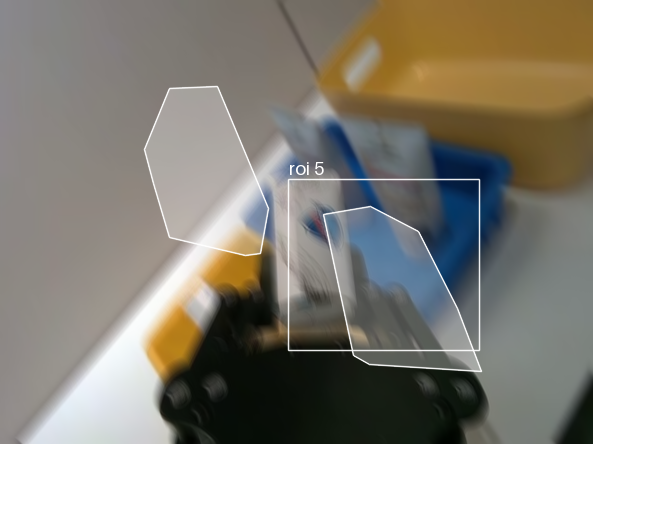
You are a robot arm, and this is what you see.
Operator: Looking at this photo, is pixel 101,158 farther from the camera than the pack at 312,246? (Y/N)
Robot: Y
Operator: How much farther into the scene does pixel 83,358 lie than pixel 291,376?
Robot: 41.2 cm
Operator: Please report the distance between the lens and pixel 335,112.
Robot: 50.7 cm
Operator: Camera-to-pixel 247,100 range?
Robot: 59.8 cm
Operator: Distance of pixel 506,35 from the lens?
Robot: 49.4 cm
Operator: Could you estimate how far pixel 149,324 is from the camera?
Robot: 51.1 cm
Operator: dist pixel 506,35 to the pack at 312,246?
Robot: 52.0 cm
